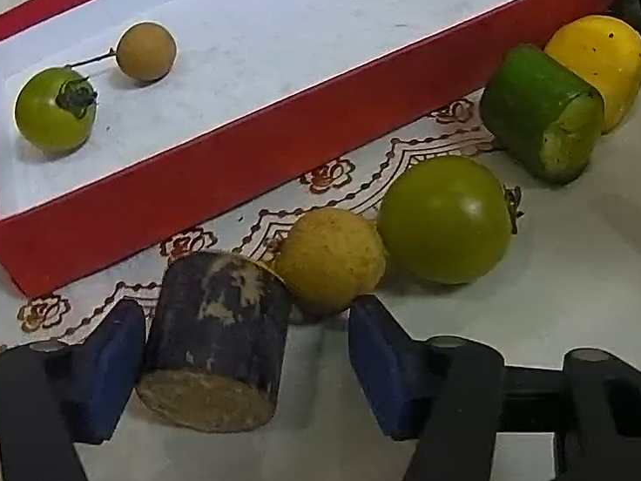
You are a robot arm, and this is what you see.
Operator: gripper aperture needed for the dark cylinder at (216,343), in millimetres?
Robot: About 30 millimetres across.
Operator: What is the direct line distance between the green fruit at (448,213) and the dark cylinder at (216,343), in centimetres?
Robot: Estimated: 7 centimetres.
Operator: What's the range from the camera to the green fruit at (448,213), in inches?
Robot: Somewhere near 6 inches.
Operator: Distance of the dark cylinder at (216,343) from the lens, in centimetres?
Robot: Looks like 13 centimetres.
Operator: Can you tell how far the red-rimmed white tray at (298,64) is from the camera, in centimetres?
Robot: Around 27 centimetres.
